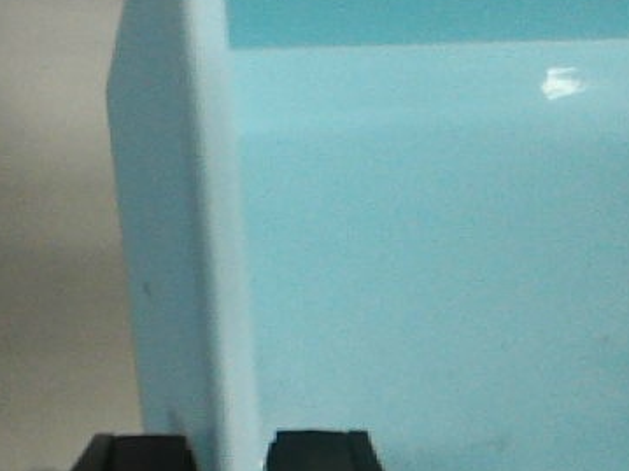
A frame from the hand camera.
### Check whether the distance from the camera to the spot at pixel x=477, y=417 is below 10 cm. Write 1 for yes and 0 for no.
0

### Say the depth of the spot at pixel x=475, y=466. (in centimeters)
19.3 cm.

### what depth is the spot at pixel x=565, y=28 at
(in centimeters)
22.1 cm.

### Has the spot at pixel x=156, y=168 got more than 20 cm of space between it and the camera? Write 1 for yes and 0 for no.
0

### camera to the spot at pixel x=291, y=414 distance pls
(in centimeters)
18.5 cm.

